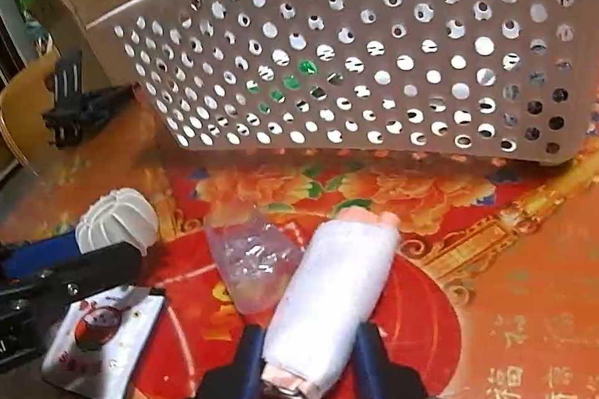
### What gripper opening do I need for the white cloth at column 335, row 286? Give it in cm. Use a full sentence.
The real-world width of the white cloth at column 335, row 286 is close to 2.8 centimeters.

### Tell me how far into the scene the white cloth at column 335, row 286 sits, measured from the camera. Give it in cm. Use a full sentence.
The distance from the camera to the white cloth at column 335, row 286 is 12.4 centimeters.

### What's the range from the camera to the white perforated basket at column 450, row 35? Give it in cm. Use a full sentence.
The white perforated basket at column 450, row 35 sits 13.2 centimeters from the camera.

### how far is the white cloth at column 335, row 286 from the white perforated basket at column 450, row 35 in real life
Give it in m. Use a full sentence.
The distance from the white perforated basket at column 450, row 35 to the white cloth at column 335, row 286 is 0.109 meters.

